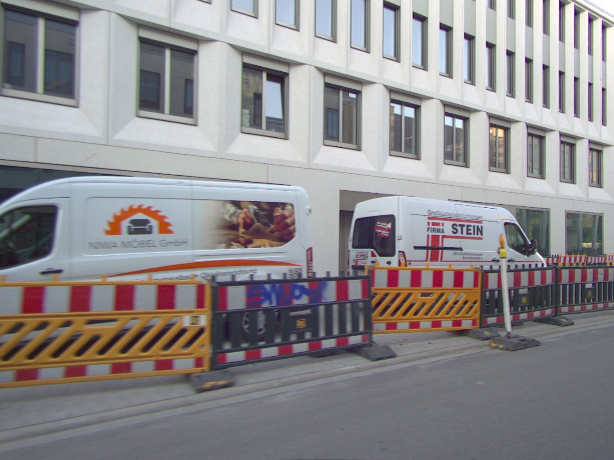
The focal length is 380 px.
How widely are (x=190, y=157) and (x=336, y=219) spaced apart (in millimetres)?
4569

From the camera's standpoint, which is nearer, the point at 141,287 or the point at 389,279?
the point at 141,287

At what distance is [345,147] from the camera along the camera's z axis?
12126 mm

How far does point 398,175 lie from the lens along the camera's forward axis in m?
12.8

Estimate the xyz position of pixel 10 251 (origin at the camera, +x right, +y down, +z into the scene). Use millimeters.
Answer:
(-2878, 200, 3829)

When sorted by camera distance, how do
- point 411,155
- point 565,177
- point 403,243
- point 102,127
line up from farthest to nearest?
point 565,177
point 411,155
point 102,127
point 403,243

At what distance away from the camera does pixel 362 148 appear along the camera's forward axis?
486 inches

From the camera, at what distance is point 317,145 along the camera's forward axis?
38.0ft

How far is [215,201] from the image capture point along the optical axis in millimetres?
5771

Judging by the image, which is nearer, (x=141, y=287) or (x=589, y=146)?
(x=141, y=287)

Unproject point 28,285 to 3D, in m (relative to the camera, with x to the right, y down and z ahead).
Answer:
(-2.70, 0.51, 3.80)

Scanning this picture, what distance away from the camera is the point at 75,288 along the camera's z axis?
12.8 feet

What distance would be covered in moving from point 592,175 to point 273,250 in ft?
68.4

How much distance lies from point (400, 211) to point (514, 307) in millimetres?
2635

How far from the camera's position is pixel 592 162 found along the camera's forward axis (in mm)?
19446

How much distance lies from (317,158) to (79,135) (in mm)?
6009

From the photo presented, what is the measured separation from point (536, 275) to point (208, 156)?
7.91 meters

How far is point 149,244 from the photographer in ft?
17.5

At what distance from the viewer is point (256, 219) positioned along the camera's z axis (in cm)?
607

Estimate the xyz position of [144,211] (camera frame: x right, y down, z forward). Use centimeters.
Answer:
(-225, -24, 536)

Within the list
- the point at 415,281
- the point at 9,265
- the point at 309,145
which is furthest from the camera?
the point at 309,145

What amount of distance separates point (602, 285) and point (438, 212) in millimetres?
3762

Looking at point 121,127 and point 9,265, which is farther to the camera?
point 121,127
